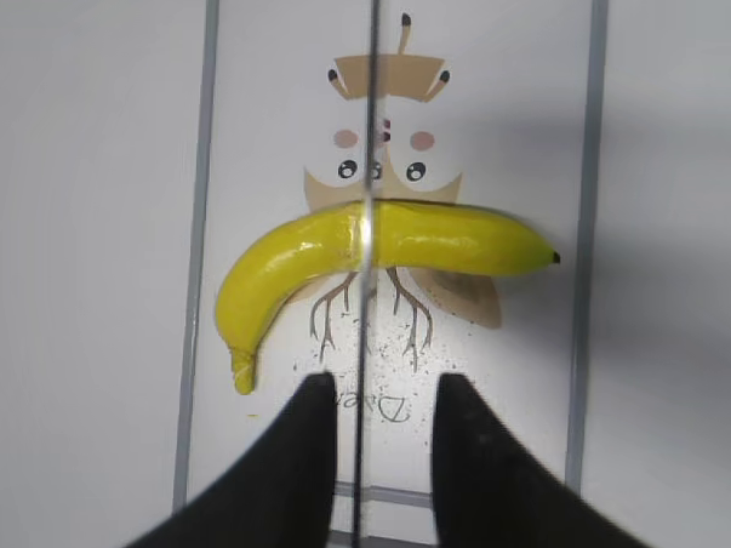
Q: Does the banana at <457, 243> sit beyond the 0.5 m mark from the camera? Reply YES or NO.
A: NO
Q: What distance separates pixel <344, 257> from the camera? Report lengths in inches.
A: 11.8 in
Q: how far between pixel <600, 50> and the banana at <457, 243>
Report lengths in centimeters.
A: 12.7 cm
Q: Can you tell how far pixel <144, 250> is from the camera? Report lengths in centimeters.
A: 35.9 cm
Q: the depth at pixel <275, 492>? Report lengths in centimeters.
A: 7.7 cm
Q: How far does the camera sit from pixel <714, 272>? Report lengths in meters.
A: 0.298 m
